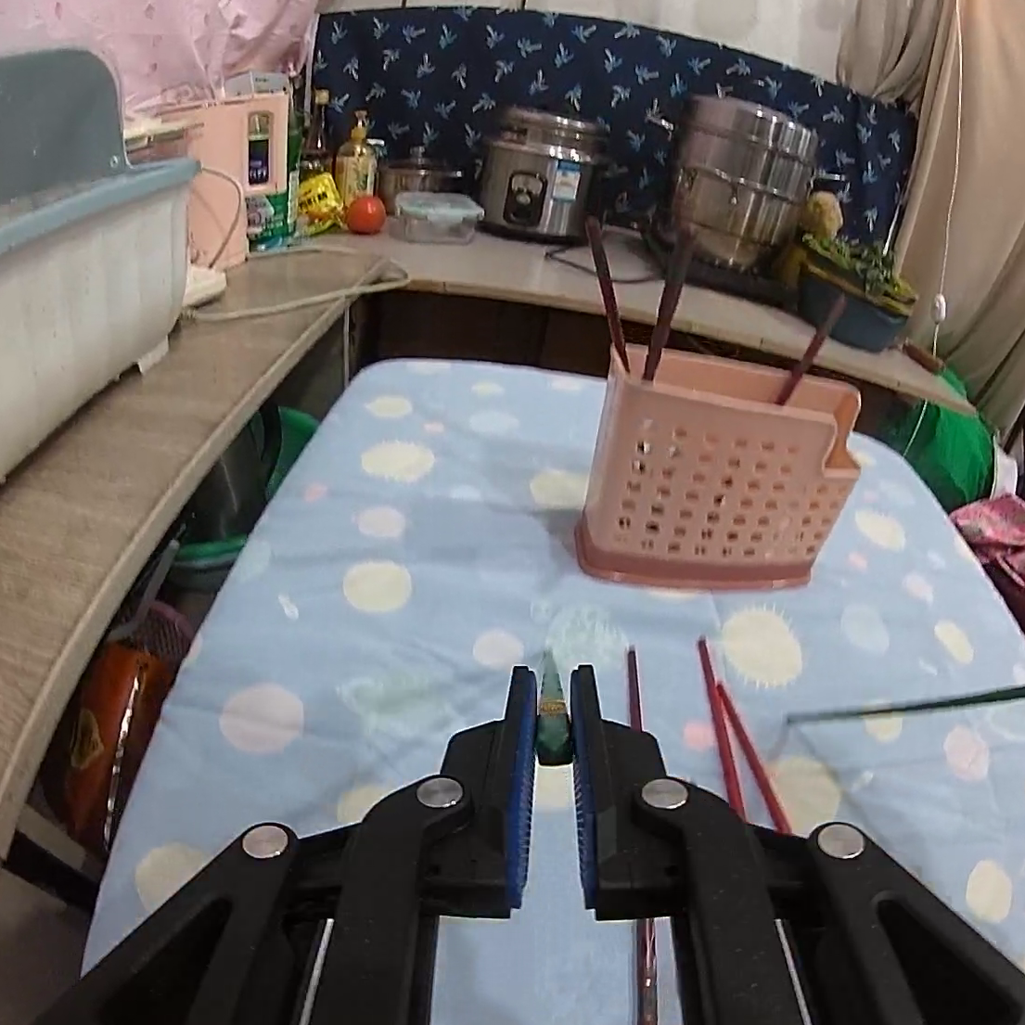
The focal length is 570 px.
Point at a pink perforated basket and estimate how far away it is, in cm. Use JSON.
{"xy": [713, 486], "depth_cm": 34.4}
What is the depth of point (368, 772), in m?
0.259
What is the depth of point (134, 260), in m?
0.306
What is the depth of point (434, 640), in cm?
33.0
